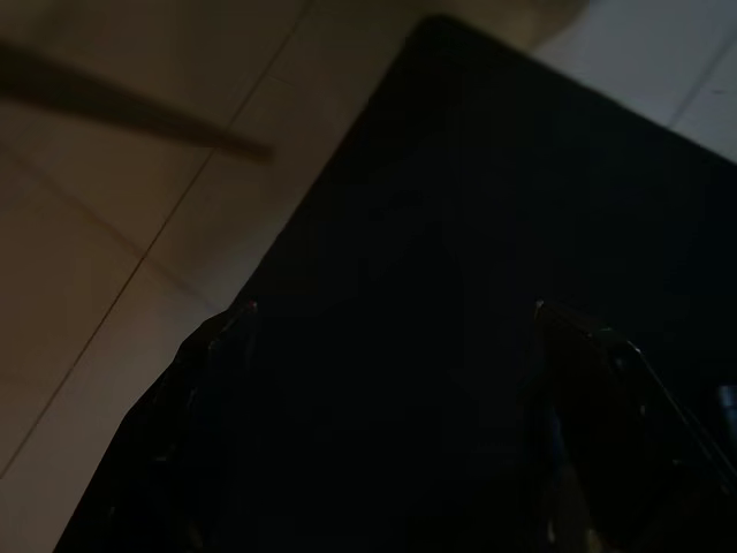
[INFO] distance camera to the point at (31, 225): 82.8 centimeters.
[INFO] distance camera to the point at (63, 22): 83.3 centimeters.
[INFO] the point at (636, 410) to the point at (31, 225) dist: 100.8 centimeters.
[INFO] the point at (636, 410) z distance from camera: 7.1 centimeters.
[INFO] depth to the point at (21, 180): 82.8 centimeters.
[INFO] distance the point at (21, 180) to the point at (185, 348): 97.5 centimeters.
